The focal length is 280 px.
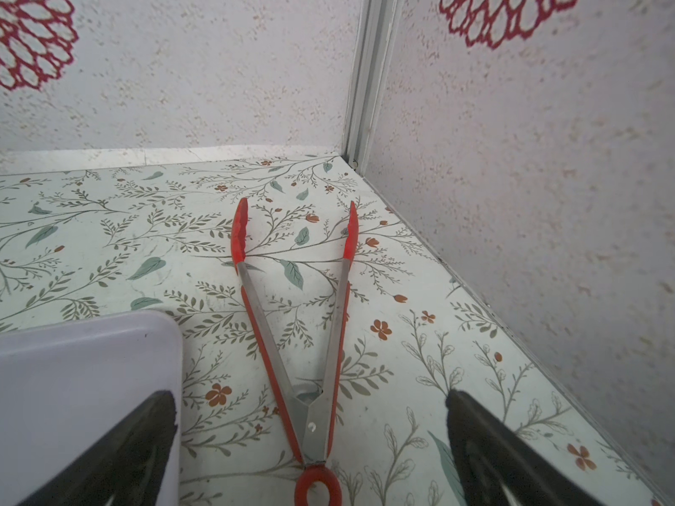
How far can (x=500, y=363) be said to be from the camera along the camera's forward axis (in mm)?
230

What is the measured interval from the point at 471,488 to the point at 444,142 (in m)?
0.350

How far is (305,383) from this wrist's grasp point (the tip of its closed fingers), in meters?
0.104

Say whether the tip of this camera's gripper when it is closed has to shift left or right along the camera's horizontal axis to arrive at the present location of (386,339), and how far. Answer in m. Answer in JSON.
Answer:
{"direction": "right", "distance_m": 0.047}

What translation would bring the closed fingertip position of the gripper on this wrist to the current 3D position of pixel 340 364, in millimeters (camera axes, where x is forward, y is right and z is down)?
(106, 11, 25)

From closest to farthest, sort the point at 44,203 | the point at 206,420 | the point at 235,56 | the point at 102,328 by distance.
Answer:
the point at 206,420
the point at 102,328
the point at 44,203
the point at 235,56

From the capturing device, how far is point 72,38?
29.8 centimetres

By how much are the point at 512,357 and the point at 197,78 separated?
0.470 metres

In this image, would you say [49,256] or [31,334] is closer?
[31,334]

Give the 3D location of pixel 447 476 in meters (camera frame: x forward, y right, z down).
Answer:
(0.169, 0.061, 0.118)

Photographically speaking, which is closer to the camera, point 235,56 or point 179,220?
point 179,220

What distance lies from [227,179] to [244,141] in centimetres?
11.5

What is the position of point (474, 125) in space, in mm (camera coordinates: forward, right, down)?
(324, 149, -132)

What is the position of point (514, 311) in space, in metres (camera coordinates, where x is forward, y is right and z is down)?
(0.316, 0.183, 0.057)

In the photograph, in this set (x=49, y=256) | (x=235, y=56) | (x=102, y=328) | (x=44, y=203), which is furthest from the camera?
(x=235, y=56)

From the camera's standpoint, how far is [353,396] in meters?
0.191

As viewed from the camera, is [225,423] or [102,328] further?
[102,328]

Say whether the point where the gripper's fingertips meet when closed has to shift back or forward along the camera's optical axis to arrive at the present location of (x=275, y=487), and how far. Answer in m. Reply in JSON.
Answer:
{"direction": "forward", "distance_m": 0.055}

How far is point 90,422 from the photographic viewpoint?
14.9cm

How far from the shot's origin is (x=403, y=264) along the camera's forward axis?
0.972 feet

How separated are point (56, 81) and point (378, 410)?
0.490 metres

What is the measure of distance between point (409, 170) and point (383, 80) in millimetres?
141

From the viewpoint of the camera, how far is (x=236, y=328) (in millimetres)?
211

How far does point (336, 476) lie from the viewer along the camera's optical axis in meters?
0.159

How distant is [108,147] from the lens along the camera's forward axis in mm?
376

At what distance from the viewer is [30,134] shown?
33.0 centimetres

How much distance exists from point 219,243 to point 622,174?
1.093ft
